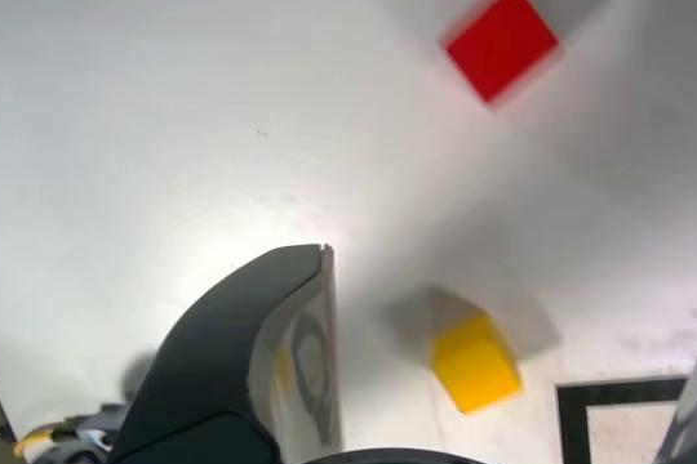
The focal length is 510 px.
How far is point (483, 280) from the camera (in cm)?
31.4
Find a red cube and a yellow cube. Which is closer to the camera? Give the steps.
Red cube: pixel (505, 39), depth ≈ 23.8 cm
Yellow cube: pixel (474, 365), depth ≈ 29.2 cm
Depths: 23.8 < 29.2
Closer: red cube
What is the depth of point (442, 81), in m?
0.282
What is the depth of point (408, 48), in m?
0.280
